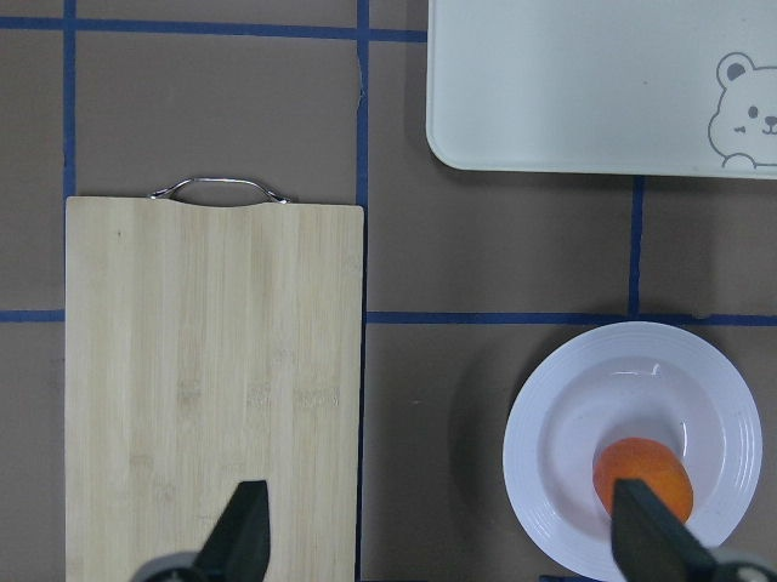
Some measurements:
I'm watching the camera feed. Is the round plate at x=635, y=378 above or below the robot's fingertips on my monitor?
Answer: Above.
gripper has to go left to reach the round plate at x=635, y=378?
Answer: No.
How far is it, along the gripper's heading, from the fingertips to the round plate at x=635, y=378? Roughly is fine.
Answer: 0.32 m.
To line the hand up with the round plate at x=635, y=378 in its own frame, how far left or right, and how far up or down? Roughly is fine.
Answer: Right: 0.20 m, then down: 0.05 m.
